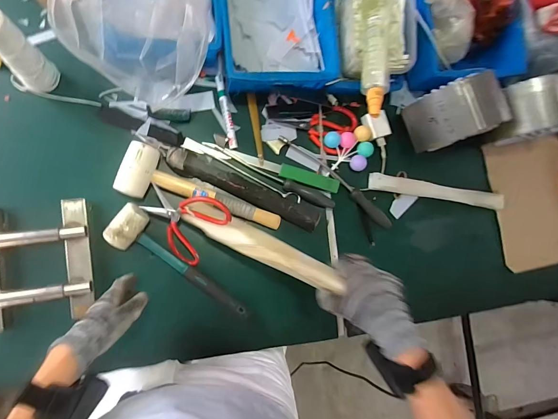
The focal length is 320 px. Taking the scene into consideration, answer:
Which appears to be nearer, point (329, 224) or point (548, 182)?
point (329, 224)

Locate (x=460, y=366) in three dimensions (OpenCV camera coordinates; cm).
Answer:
(78.1, 68.3, 148.4)

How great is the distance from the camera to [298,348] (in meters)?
1.322

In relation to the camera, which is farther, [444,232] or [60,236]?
[444,232]

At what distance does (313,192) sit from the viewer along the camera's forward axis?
2.000ft

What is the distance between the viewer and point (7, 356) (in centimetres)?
54.0

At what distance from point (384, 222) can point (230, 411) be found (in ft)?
1.404

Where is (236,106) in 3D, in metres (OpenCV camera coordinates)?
(-0.083, -0.199, 0.608)

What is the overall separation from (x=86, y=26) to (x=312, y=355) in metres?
1.302

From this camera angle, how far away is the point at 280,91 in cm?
61.9

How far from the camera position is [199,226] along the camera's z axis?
1.661 ft

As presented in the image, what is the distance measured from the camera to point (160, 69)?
0.484m

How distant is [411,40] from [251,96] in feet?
0.954

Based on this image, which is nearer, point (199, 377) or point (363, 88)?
point (199, 377)

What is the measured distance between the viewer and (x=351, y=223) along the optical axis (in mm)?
641

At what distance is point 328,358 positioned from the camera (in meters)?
1.307

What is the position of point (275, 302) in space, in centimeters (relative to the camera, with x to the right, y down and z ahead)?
(-1.0, 17.3, 59.8)

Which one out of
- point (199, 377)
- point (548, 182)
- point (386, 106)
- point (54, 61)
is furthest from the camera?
point (548, 182)

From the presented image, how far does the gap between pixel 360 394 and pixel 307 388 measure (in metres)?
0.225

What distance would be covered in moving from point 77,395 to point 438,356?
162.4 cm

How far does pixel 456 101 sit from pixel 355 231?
27.3 cm

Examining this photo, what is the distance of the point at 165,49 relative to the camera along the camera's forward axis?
0.483m

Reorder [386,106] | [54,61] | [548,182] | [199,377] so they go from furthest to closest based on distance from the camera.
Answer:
[548,182], [386,106], [54,61], [199,377]
